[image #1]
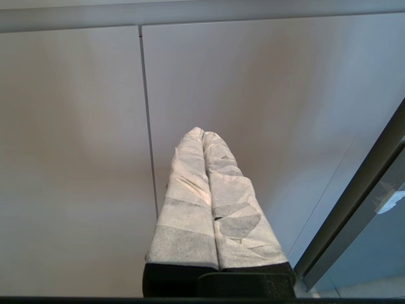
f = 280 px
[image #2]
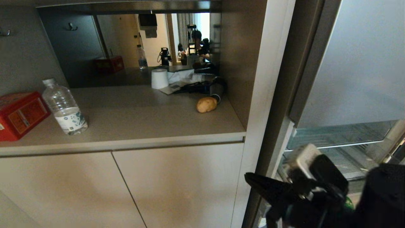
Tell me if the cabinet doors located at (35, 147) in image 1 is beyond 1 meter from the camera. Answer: no
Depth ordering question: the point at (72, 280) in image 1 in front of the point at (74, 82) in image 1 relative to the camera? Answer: no
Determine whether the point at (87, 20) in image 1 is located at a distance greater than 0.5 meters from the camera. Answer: no
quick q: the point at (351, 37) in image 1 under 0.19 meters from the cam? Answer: no
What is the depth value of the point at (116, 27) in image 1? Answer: approximately 0.345 meters
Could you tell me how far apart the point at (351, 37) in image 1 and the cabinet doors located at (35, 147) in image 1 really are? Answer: approximately 0.538 meters
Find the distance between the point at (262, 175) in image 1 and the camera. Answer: approximately 0.633 meters
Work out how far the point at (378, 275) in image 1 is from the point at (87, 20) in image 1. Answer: approximately 1.368 meters
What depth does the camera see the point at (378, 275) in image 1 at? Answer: approximately 1.168 meters
